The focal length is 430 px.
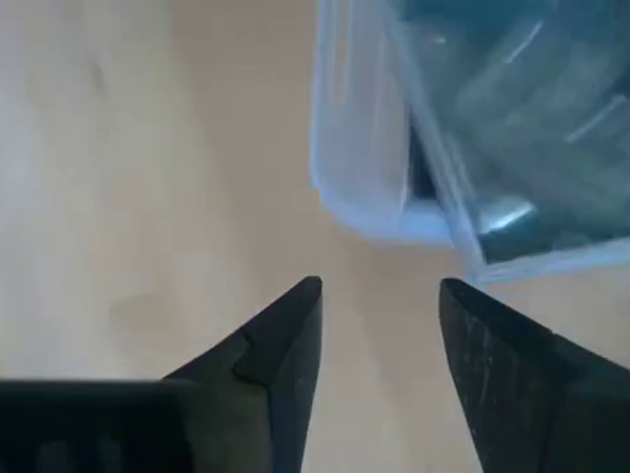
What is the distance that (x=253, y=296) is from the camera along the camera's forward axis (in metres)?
0.229

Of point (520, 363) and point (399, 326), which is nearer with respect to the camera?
point (520, 363)

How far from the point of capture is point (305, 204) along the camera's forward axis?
0.720 ft

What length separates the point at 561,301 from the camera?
188 millimetres

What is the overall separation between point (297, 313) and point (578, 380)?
1.98 inches

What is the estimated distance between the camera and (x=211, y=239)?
234 millimetres

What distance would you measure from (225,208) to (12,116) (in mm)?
152

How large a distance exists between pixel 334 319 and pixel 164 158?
128 mm

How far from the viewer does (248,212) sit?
228mm

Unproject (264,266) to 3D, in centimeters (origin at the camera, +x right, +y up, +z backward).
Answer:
(-2.6, -1.5, -22.7)

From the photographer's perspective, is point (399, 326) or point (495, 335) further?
point (399, 326)

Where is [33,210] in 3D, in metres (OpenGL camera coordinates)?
(-0.170, 0.016, -0.266)

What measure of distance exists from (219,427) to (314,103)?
0.628 ft

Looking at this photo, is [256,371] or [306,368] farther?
[306,368]

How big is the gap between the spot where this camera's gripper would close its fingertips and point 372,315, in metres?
0.107

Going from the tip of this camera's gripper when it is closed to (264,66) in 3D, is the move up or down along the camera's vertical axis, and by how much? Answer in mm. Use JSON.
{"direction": "up", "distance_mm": 107}

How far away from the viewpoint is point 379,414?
0.214m

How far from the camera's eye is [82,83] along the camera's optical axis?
25.2cm

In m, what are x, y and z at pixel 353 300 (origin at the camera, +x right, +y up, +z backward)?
(0.020, -0.032, -0.215)

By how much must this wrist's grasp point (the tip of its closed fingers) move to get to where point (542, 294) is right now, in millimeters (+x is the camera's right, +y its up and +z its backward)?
(89, -9, -82)

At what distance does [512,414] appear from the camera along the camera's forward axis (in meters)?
0.071

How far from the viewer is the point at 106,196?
0.251 m

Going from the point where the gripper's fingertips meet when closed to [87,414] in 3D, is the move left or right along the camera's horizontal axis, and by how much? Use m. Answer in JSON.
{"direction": "left", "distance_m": 0.035}

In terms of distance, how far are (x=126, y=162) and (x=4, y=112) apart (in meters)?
0.092

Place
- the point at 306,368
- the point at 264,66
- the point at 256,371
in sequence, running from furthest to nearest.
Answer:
1. the point at 264,66
2. the point at 306,368
3. the point at 256,371

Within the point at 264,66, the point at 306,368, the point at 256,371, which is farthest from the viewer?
the point at 264,66

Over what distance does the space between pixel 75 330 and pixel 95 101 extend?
0.135m
